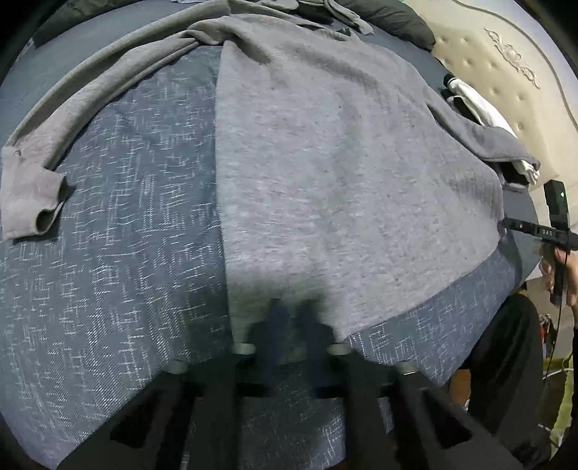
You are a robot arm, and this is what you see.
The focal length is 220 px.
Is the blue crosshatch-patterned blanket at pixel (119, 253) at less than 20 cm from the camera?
Yes.

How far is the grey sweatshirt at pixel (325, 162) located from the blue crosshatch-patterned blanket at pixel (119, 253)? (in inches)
About 7.1 in.

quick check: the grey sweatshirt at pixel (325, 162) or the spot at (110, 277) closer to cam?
The spot at (110, 277).

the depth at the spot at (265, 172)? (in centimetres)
About 16.7 cm.

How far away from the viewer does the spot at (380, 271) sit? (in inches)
About 6.8 in.

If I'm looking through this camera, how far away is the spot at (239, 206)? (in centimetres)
About 15.3 cm.

